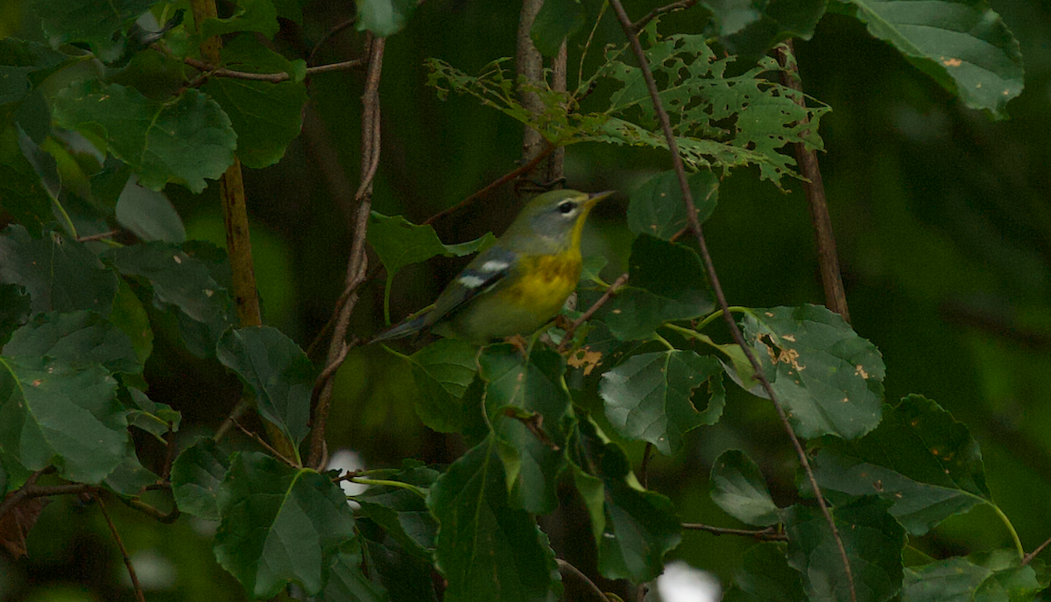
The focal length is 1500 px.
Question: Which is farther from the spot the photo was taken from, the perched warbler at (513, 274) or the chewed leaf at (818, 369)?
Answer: the perched warbler

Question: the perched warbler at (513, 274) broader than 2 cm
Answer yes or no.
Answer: yes

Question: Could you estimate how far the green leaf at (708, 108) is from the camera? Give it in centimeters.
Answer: 63.6 cm

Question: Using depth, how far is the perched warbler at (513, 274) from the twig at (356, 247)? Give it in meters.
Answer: 0.066 m

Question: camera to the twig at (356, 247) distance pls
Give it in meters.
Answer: 0.615 m

